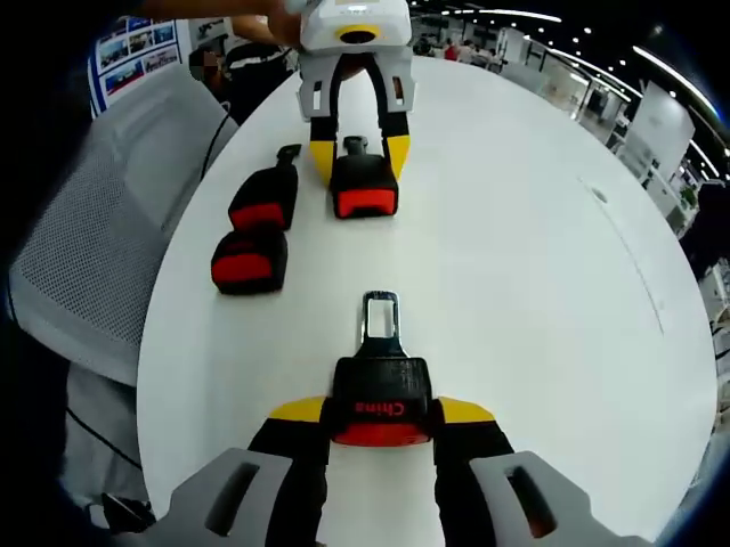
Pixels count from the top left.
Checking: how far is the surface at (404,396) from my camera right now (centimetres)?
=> 10.5 centimetres
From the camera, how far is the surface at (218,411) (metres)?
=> 0.117 metres
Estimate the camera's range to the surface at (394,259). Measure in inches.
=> 7.0 inches
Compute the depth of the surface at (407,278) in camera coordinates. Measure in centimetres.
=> 17.0 centimetres
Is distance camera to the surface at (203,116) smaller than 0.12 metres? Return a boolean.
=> false
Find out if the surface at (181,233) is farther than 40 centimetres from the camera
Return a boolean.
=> false
